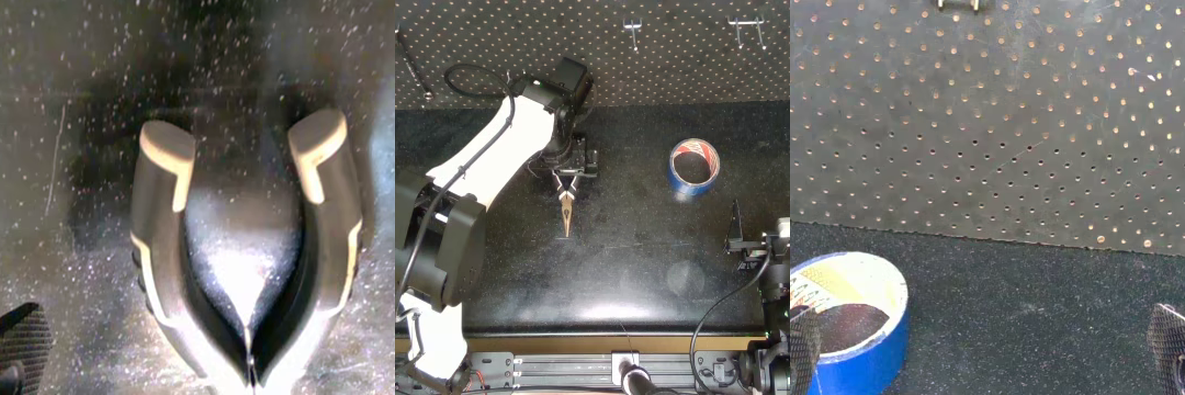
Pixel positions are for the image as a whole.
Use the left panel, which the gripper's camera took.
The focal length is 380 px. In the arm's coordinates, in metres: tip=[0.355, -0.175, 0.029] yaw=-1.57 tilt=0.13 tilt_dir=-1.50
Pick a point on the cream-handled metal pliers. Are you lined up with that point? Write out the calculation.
Cream-handled metal pliers: pixel (332, 227)
Where the gripper would land: (215, 279)
Offset right in the image ≈ 0.026 m
Offset up in the image ≈ 0.028 m
Image right, in the arm's axes = (cos(yaw), sin(yaw)) = (cos(-1.57), sin(-1.57)) = (0.001, -1.000)
Image up, in the arm's axes = (-sin(yaw), cos(yaw)) = (1.000, 0.001)
Move = offset right × image right + offset up × image up = 0.026 × (0.001, -1.000) + 0.028 × (1.000, 0.001) = (0.028, -0.026) m
Target = tip + move = (0.355, -0.175) + (0.028, -0.026) = (0.383, -0.201) m
Distance to move = √(0.028² + (-0.026)²) = 0.038 m
Lined up (within 0.02 m)? 0.038 ≥ 0.02, so no
